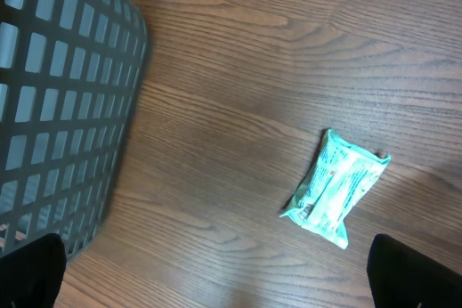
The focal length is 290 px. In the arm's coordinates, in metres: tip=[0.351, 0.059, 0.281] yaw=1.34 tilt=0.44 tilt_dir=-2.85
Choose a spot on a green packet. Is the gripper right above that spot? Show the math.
Green packet: pixel (344, 174)
Spot straight below the gripper: (260, 157)
Gap right in the picture: about 0.099 m
Gap up in the picture: about -0.015 m
Picture right, in the arm's axes = (cos(yaw), sin(yaw)) = (cos(1.34), sin(1.34)) = (0.229, 0.973)
Picture up, in the arm's axes = (-sin(yaw), cos(yaw)) = (-0.973, 0.229)
Move = gap right * picture right + gap up * picture up = 0.099 * (0.229, 0.973) + (-0.015) * (-0.973, 0.229) = (0.037, 0.093) m
Target = tip + move = (0.351, 0.059) + (0.037, 0.093) = (0.388, 0.152) m
Distance to move = sqrt(0.037^2 + 0.093^2) = 0.100 m
Lined up (within 0.02 m)? 0.100 >= 0.02, so no
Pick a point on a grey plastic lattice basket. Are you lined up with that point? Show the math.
Grey plastic lattice basket: pixel (27, 130)
Spot straight below the gripper: (260, 157)
Gap right in the picture: about -0.157 m
Gap up in the picture: about 0.037 m
Picture right, in the arm's axes = (cos(yaw), sin(yaw)) = (cos(1.34), sin(1.34)) = (0.229, 0.973)
Picture up, in the arm's axes = (-sin(yaw), cos(yaw)) = (-0.973, 0.229)
Move = gap right * picture right + gap up * picture up = -0.157 * (0.229, 0.973) + 0.037 * (-0.973, 0.229) = (-0.072, -0.144) m
Target = tip + move = (0.351, 0.059) + (-0.072, -0.144) = (0.279, -0.085) m
Distance to move = sqrt((-0.072)^2 + (-0.144)^2) = 0.161 m
Lined up (within 0.02 m)? 0.161 >= 0.02, so no
